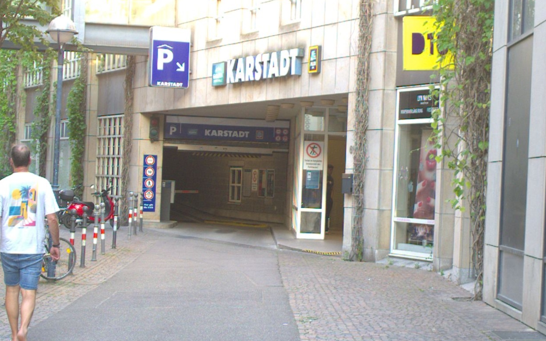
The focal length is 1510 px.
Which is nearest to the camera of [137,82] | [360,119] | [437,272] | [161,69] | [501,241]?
[501,241]

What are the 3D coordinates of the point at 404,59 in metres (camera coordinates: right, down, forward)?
(2.47, -2.06, 28.47)

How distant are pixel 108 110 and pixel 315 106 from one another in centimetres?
1422

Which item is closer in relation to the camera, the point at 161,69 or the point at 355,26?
the point at 355,26

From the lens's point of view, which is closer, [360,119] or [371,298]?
[371,298]

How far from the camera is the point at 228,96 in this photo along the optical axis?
121 feet

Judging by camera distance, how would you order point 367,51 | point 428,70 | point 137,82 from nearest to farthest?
point 428,70 → point 367,51 → point 137,82

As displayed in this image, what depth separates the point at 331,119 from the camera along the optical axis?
116 ft

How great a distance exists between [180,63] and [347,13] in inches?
337

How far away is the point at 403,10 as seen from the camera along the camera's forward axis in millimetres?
28475

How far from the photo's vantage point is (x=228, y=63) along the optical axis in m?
37.1

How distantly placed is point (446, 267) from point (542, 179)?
1040cm

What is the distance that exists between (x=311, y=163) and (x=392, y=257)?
9.03 meters

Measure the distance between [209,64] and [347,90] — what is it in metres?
8.62

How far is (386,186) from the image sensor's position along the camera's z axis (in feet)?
94.0

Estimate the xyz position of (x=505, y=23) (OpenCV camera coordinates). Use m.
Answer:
(2.92, -1.83, 19.16)

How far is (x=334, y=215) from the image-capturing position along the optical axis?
3521cm

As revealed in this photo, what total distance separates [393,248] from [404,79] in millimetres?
3152

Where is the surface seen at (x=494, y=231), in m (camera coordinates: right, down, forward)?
(2.86, 0.79, 19.64)

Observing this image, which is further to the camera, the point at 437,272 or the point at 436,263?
the point at 436,263

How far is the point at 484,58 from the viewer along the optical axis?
19.5 m

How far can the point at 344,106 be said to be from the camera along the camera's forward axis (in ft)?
116

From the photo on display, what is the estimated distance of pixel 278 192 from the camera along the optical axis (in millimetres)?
47063
